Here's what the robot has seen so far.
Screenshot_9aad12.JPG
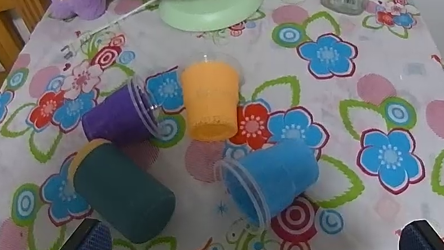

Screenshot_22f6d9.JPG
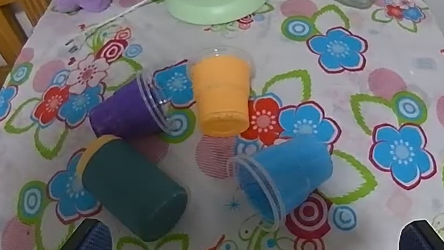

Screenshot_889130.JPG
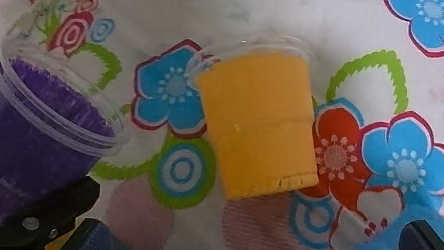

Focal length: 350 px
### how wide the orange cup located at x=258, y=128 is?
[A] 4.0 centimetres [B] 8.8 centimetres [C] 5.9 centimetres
[C]

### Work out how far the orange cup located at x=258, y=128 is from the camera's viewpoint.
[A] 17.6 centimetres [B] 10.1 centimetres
[A]

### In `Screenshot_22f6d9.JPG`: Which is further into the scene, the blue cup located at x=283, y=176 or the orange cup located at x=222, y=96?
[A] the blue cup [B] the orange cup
[B]

